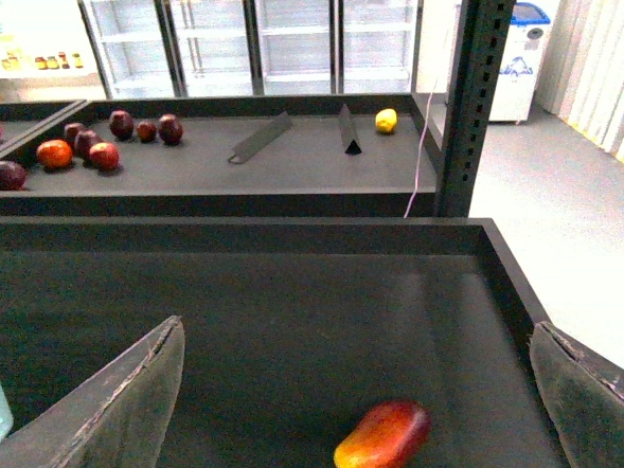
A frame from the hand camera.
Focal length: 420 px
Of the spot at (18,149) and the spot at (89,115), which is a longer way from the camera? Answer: The spot at (89,115) is further away.
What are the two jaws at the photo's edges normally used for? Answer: They are used for gripping and picking up objects.
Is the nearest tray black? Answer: Yes, it's black.
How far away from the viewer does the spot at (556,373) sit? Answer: Looks like 88 mm.
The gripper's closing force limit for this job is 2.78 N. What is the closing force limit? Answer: The closing force limit is 2.78 N.
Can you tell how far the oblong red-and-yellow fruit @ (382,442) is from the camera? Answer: That's 449 mm.
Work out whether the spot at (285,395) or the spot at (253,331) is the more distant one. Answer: The farther one is the spot at (253,331).
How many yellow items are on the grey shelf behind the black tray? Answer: There is one yellow item on the grey shelf.
